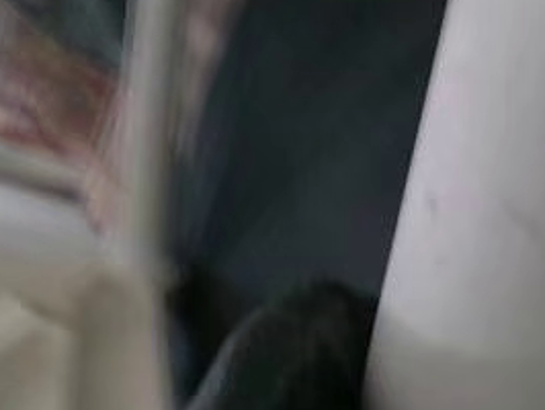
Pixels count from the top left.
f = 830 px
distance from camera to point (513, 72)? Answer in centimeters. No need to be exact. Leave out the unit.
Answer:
6
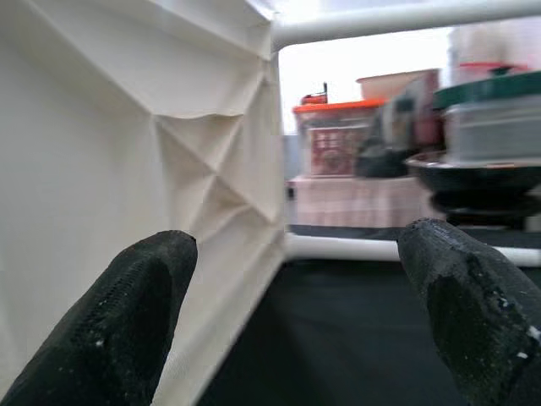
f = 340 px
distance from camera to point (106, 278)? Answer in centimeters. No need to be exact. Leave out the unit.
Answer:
7
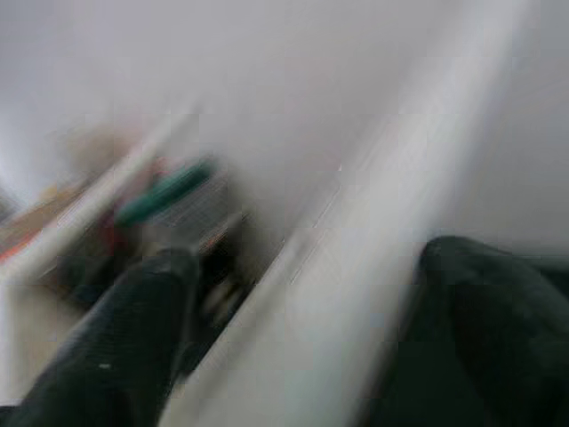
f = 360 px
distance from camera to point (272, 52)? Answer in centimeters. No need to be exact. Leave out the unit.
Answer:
79
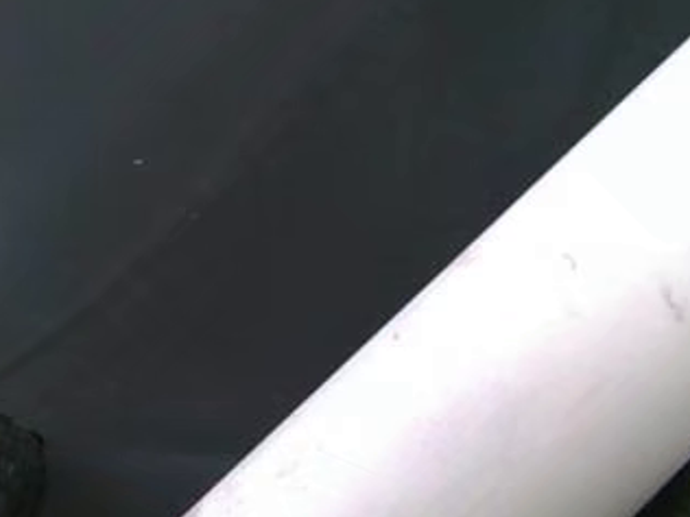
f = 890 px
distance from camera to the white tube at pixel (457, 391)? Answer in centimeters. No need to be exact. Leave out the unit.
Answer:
8
